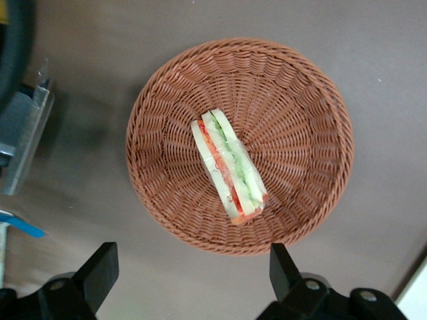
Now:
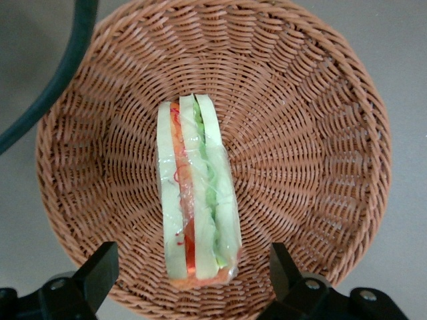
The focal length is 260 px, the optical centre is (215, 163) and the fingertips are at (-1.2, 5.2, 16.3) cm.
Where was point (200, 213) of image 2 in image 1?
[236, 182]
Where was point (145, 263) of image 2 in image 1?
[214, 224]
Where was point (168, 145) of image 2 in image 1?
[205, 149]
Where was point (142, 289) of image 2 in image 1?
[217, 239]
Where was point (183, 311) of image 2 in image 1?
[247, 244]
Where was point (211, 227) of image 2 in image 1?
[244, 187]
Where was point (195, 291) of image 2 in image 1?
[250, 226]
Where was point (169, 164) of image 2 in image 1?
[210, 160]
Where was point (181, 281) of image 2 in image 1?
[238, 218]
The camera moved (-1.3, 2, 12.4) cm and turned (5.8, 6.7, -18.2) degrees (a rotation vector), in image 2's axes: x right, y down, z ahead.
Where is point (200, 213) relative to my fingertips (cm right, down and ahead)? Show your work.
Same point in image 1: (236, 182)
Lens distortion: small
With the camera's turn undone = (236, 182) rotated by (-5.8, -6.7, 18.2) degrees = (195, 209)
Parallax in x = 195 - 200 = -5 px, too small to triangulate
Depth ≈ 16.3 cm
Right of the camera = (x - centre x) · depth / focal length = (200 - 215) · 16.3 / 260 = -0.9 cm
Down from the camera = (y - centre y) · depth / focal length = (213 - 163) · 16.3 / 260 = 3.1 cm
From the fingertips = (right, down, depth) - fingertips = (-0.9, 3.1, 16.3) - (-1.2, 5.2, 16.3) = (0.3, -2.1, 0.0) cm
Between the fingers? no
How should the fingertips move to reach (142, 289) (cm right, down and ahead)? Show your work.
Same point in image 1: (217, 239)
Lens distortion: small
With the camera's turn undone = (217, 239) rotated by (-5.8, -6.7, 18.2) degrees = (157, 261)
Parallax in y = 261 - 289 = -28 px
Pixels from centre = 261 - 163 = 98 px
Depth = (focal length · move down - pixels from centre · move ahead) / parallax = (260 · 2 - 98 · 12.4) / (-28) = (520 - 1215.2) / (-28) = -695.2 / (-28) = 24.8 cm
Right of the camera = (x - centre x) · depth / focal length = (142 - 215) · 24.8 / 260 = -7.0 cm
Down from the camera = (y - centre y) · depth / focal length = (289 - 163) · 24.8 / 260 = 12.0 cm
From the fingertips = (right, down, depth) - fingertips = (-7.0, 12.0, 24.8) - (-1.2, 5.2, 16.3) = (-5.8, 6.8, 8.5) cm
Between the fingers? no
